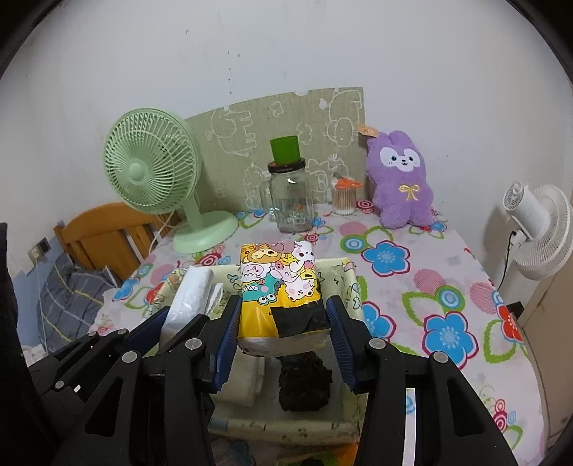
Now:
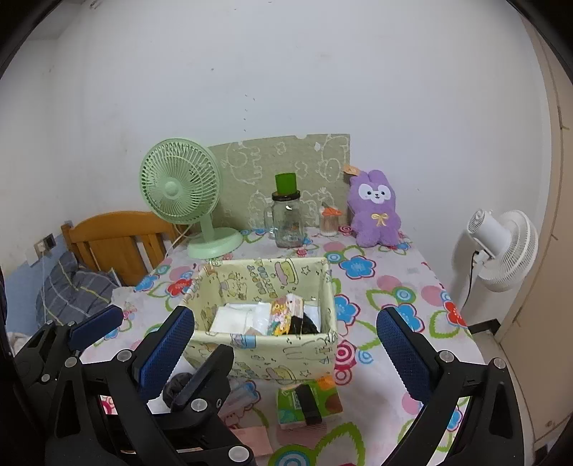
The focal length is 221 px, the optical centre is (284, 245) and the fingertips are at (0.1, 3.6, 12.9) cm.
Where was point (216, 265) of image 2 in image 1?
[182, 273]
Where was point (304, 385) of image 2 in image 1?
[315, 459]
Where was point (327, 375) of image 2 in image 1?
[350, 443]
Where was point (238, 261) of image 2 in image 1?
[215, 268]
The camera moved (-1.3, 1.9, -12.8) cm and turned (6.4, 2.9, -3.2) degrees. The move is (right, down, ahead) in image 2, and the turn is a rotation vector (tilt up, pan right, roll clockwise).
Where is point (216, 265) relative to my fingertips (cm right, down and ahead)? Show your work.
Same point in image 1: (182, 273)
Lens distortion: small
With the camera's turn undone = (182, 273) rotated by (-6.4, -2.9, 3.2) degrees = (164, 293)
Shift in x = 164 - 216 = -52 px
Pixels from centre = 164 - 284 = -120 px
Depth = (focal length * move right - pixels from centre * move ahead) / shift = (221 * (-1.3) - (-120) * (-12.8)) / (-52) = (-287.3 - 1536) / (-52) = -1823.3 / (-52) = 35.1 cm
Right of the camera ~ -11.4 cm
Down from the camera ~ 3.2 cm
Offset = (right, down, depth) - fingertips = (-11.4, 3.2, 35.1) - (0.1, 3.6, 12.9) = (-11.5, -0.4, 22.2) cm
If I closed now, would that point be between the fingertips? no
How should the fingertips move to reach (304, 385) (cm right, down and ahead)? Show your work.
Same point in image 1: (315, 459)
Lens distortion: too large to triangulate
Estimated depth ~ 22.0 cm
Right of the camera ~ 2.3 cm
Down from the camera ~ 16.3 cm
Offset = (right, down, depth) - fingertips = (2.3, 16.3, 22.0) - (0.1, 3.6, 12.9) = (2.2, 12.7, 9.1) cm
If I closed now, would that point be between the fingertips? no
